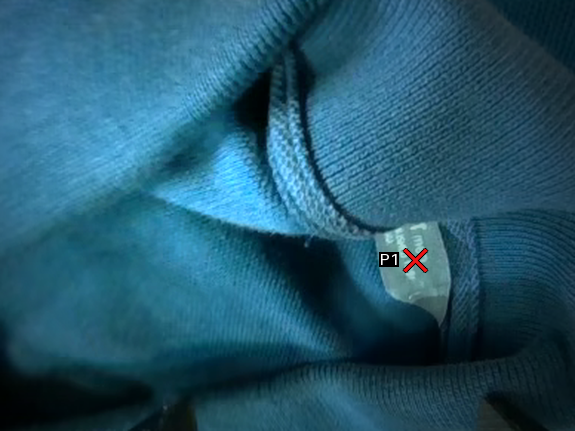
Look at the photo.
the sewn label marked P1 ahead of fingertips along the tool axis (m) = 0.032
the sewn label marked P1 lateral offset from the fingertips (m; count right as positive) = 0.016
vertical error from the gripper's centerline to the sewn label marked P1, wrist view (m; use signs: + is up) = 0.019
